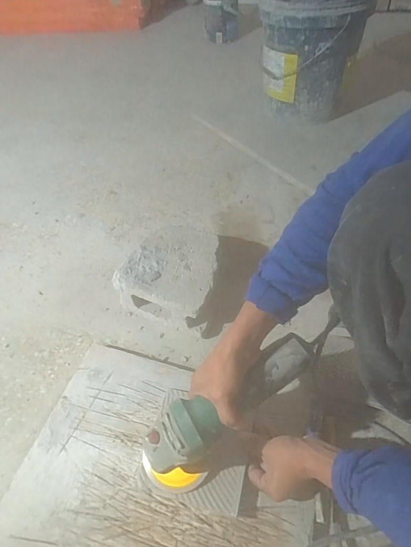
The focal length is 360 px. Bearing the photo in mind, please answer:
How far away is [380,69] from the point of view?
121.1 centimetres

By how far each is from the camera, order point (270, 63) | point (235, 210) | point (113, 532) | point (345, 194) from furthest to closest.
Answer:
point (270, 63)
point (235, 210)
point (113, 532)
point (345, 194)

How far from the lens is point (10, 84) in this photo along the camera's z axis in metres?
1.499

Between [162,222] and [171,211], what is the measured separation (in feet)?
0.149

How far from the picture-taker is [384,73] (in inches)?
48.22

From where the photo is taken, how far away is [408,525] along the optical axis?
313 mm

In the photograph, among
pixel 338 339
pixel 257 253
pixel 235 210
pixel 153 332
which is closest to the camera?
pixel 338 339

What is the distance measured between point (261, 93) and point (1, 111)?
3.254 feet

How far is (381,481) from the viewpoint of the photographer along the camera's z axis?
0.352 meters

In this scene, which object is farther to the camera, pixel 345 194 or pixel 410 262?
pixel 345 194

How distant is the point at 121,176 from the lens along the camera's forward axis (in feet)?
3.500

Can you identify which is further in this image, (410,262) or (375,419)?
(375,419)

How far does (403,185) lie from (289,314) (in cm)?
21.0

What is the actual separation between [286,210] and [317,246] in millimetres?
573

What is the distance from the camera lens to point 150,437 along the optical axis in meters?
0.467

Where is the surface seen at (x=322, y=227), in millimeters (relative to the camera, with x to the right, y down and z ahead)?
(127, -50, 386)

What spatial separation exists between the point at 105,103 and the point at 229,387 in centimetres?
126.6

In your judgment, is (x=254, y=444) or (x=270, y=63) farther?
(x=270, y=63)

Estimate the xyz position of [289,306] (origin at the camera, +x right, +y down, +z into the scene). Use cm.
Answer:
(9.9, 3.9, 41.9)

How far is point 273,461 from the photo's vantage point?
46.9 centimetres

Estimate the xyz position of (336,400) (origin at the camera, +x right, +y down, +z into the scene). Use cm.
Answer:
(21.3, 20.7, 57.9)

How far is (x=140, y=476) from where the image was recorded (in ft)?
1.678

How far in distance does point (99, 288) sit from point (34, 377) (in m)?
0.220
